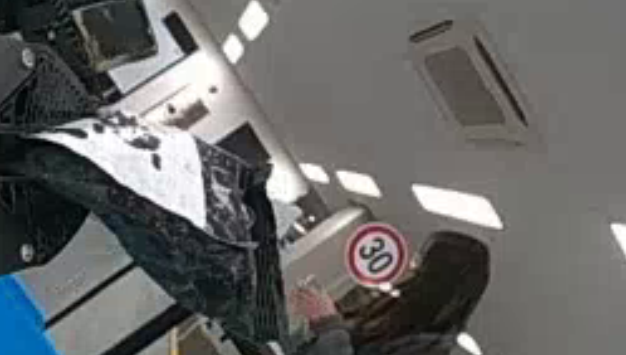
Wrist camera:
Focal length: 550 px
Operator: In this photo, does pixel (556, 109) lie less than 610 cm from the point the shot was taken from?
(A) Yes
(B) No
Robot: A
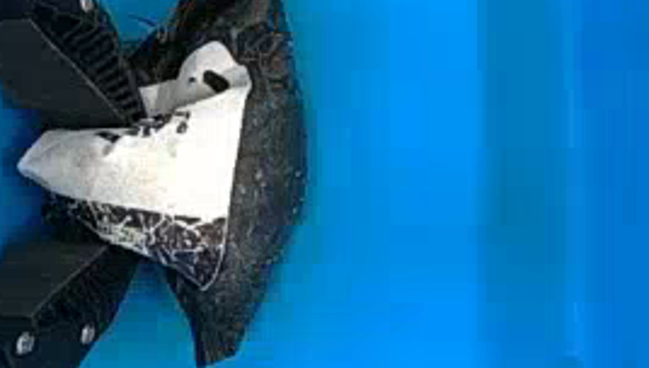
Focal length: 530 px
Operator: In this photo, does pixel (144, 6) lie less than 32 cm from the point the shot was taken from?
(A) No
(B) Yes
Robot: B
